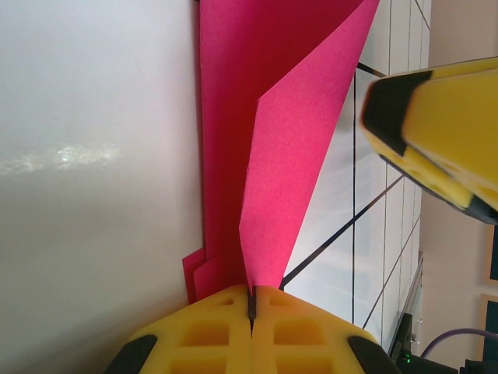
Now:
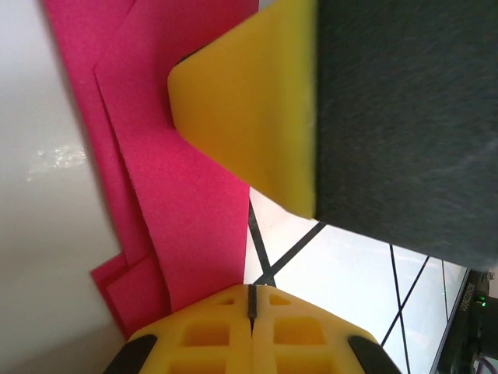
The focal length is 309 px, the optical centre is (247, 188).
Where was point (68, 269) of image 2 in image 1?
[172, 252]
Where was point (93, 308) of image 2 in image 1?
[179, 289]
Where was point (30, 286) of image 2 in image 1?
[149, 259]
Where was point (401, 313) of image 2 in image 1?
hidden
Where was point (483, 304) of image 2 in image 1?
[408, 360]
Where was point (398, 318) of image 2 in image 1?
hidden
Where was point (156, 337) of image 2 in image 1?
on the gripper
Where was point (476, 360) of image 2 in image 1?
out of view
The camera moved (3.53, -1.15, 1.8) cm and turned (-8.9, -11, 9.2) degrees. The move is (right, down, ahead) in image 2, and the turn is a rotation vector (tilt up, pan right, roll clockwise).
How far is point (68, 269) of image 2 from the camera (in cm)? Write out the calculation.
Match in image 1: (172, 252)
Lens distortion: small
Corrected for the turn = (172, 252) rotated by (8.9, 11, -9.2) degrees = (240, 208)
Shift in x = 240 - 68 = 172 px
Pixels from centre = 240 - 247 = -7 px
Depth = (focal length * move right - pixels from centre * move ahead) / shift = (309 * 3.53 - (-7) * 1.8) / 172 = (1090.77 - (-12.6)) / 172 = 1103.37 / 172 = 6.4 cm
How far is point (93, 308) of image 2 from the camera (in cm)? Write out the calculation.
Match in image 1: (179, 289)
Lens distortion: small
Corrected for the turn = (179, 289) rotated by (8.9, 11, -9.2) degrees = (253, 241)
Shift in x = 253 - 93 = 160 px
Pixels from centre = 253 - 247 = 6 px
Depth = (focal length * move right - pixels from centre * move ahead) / shift = (309 * 3.53 - 6 * 1.8) / 160 = (1090.77 - 10.8) / 160 = 1079.97 / 160 = 6.7 cm
